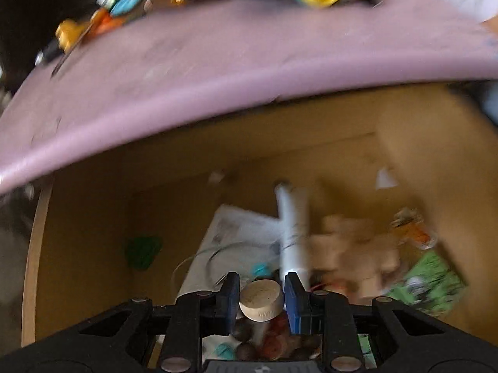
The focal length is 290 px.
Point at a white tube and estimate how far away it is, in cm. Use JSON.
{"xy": [293, 202], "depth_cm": 26.9}
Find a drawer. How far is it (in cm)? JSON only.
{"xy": [452, 167], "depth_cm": 21.6}
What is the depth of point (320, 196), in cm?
31.6
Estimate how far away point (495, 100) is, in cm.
21.1
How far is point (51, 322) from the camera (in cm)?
15.2
